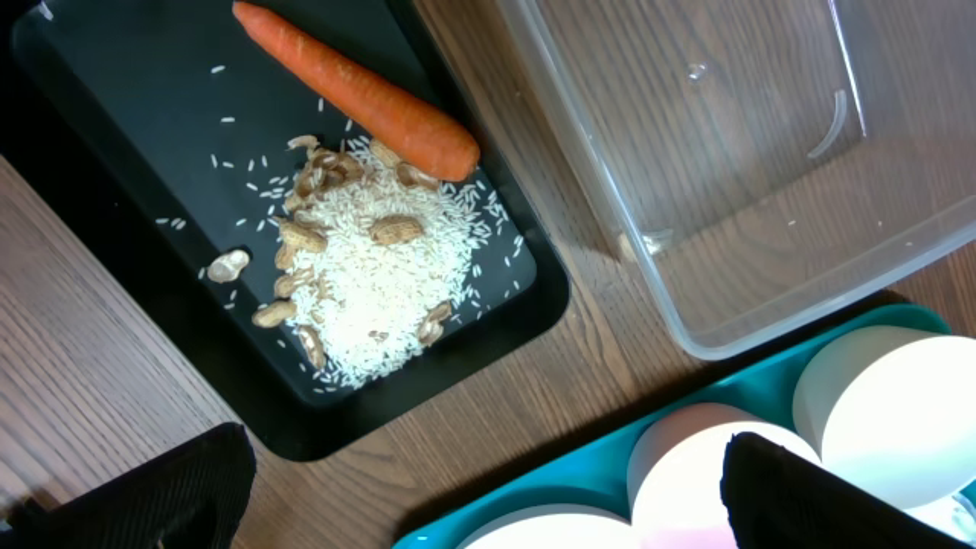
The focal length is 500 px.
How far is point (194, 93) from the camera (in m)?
0.248
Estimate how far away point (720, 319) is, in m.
0.315
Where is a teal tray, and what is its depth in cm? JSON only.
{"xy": [584, 479], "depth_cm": 33.5}
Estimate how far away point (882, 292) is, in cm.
31.9
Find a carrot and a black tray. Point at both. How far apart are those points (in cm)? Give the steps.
Carrot: at (432, 142), depth: about 23.8 cm
Black tray: at (113, 134), depth: about 25.0 cm
Gap across the image: about 16.5 cm
Depth gap = 25.0 - 23.8 = 1.2 cm
Distance = sqrt(gap across the image^2 + depth gap^2) = sqrt(16.5^2 + 1.2^2) = 16.5 cm
